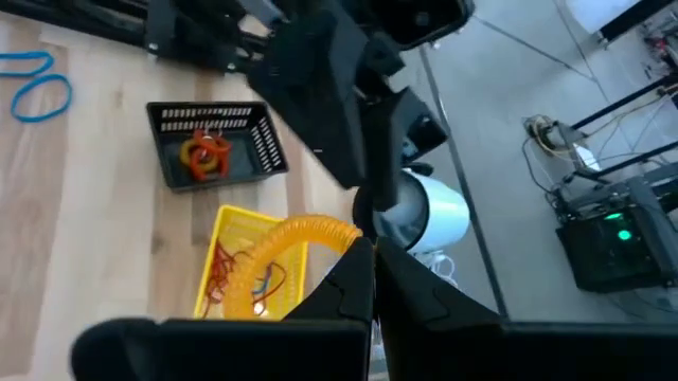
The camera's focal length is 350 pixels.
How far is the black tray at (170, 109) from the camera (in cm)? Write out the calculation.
Physical size: about 15.5 cm
Opposite edges: (157, 148), (275, 131)
Apparent size = sqrt((275 - 157)^2 + (148 - 131)^2) = 119 px
Depth = focal length * physical size / apparent size = 350 * 15.5 / 119 = 45.6 cm
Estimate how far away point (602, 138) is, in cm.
347.6
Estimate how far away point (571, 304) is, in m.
2.425
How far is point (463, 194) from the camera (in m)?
2.299
